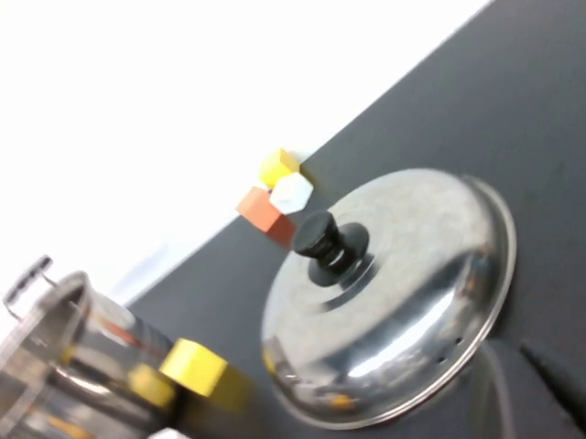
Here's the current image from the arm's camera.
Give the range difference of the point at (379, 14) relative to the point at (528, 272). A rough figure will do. 239 mm
